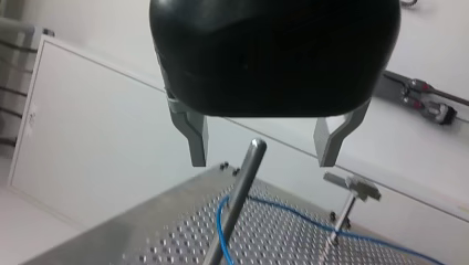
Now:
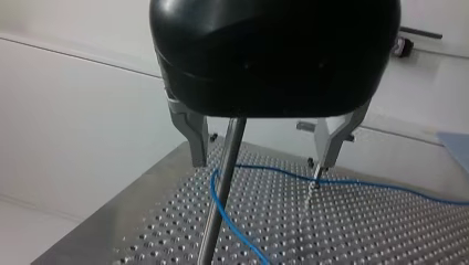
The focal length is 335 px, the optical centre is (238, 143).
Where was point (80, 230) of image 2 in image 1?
[82, 238]
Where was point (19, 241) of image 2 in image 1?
[30, 241]
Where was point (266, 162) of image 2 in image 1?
[286, 204]
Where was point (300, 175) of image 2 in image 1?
[319, 226]
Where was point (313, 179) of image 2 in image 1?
[332, 234]
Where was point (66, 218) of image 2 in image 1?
[80, 227]
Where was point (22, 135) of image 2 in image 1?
[58, 139]
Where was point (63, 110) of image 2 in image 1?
[101, 123]
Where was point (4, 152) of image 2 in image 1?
[38, 153]
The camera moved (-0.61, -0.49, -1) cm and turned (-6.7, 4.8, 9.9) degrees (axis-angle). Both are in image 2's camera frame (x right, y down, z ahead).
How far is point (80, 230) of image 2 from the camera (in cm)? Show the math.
In image 1: (82, 238)
Lens distortion: small
With the camera's turn undone = (82, 238) rotated by (6.7, -4.8, -9.9) degrees = (68, 228)
Parallax in x = 68 - 80 = -12 px
Pixels from centre = 68 - 238 = -170 px
Depth = (focal length * move right - pixels from centre * move ahead) / parallax = (335 * (-0.61) - (-170) * (-1)) / (-12) = (-204.35 - 170) / (-12) = -374.35 / (-12) = 31.2 cm
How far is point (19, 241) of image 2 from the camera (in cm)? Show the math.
In image 1: (30, 241)
Lens distortion: small
With the camera's turn undone = (30, 241) rotated by (6.7, -4.8, -9.9) degrees = (15, 241)
Parallax in x = 15 - 19 = -4 px, too small to triangulate
Depth by eye ≈ 124.8 cm
